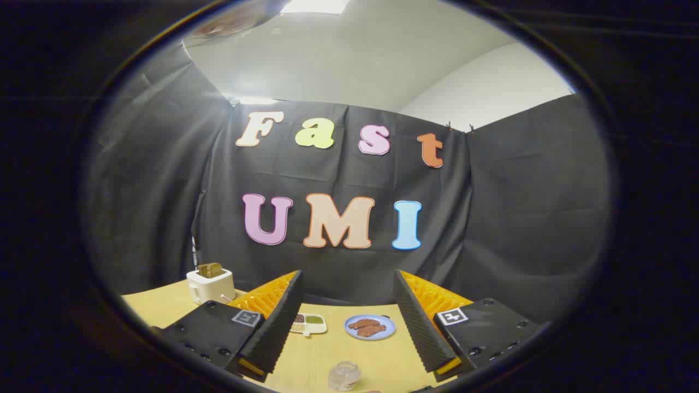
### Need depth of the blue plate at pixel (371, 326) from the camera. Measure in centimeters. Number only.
51

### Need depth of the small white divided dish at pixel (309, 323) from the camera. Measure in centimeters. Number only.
49

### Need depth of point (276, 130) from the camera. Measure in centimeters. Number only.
98

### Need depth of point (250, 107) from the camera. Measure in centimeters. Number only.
100

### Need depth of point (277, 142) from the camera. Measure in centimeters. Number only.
96

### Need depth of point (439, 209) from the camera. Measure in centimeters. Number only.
92

